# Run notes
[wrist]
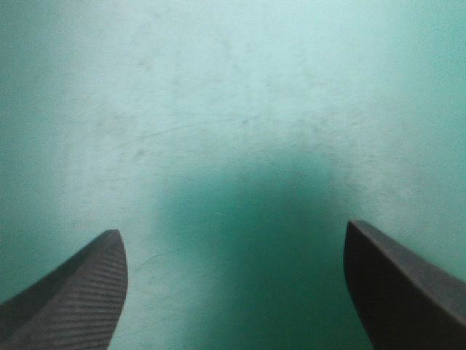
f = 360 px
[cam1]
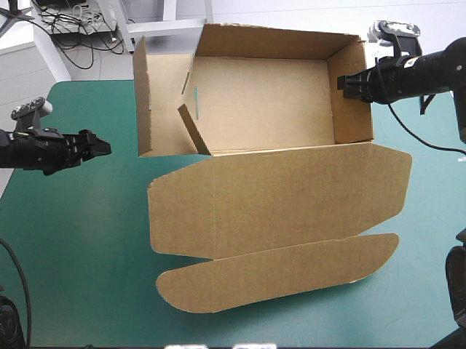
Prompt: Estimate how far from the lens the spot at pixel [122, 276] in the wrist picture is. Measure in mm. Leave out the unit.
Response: 114

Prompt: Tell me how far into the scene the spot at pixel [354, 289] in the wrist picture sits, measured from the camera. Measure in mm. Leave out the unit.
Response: 112

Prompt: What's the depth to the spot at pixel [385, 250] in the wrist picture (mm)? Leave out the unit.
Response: 95

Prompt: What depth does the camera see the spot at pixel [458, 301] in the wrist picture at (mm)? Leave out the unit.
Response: 72

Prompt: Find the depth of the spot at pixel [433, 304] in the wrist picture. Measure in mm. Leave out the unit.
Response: 72

